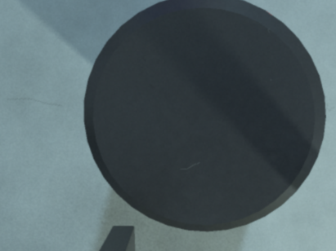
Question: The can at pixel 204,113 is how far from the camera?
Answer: About 14.7 cm from the camera.

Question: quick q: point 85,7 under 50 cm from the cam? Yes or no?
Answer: Yes.

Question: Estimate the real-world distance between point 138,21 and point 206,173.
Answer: It's about 4.9 cm.

